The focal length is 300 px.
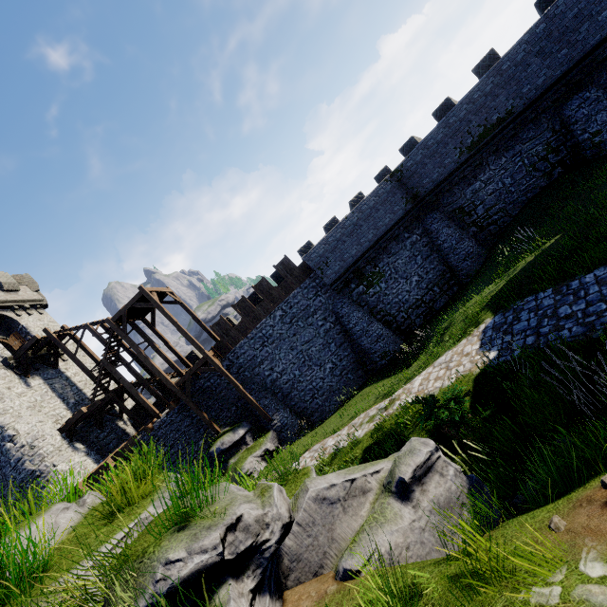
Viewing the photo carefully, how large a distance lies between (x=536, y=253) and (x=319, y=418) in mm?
15749

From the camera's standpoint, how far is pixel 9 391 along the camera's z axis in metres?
18.7

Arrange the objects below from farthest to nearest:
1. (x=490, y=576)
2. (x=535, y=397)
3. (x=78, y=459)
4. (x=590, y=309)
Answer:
(x=78, y=459) > (x=590, y=309) > (x=535, y=397) > (x=490, y=576)

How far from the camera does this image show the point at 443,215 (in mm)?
19844

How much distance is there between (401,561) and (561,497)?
186cm

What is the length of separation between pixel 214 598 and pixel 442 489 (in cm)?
282

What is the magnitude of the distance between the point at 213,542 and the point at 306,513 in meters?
1.42

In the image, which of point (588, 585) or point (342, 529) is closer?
point (588, 585)

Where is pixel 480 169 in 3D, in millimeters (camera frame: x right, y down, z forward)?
(10363, -7863, 17781)

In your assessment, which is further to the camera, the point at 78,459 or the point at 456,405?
the point at 78,459

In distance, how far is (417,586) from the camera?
2.65m

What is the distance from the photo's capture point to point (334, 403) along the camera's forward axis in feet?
69.1

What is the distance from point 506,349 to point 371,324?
11482 millimetres

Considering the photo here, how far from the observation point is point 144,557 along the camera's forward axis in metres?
2.90

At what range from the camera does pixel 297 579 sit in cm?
362

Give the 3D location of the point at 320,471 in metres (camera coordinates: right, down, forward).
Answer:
(0.56, 5.69, 10.25)

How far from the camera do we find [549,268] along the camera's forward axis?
924cm

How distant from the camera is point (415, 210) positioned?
20188 mm

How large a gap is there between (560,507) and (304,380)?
60.6 ft

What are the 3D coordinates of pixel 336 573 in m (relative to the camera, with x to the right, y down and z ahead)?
(0.38, 3.09, 3.48)

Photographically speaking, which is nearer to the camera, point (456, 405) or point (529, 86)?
point (456, 405)

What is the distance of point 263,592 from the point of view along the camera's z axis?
10.2ft

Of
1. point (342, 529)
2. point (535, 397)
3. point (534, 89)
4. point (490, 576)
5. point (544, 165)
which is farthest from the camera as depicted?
point (544, 165)
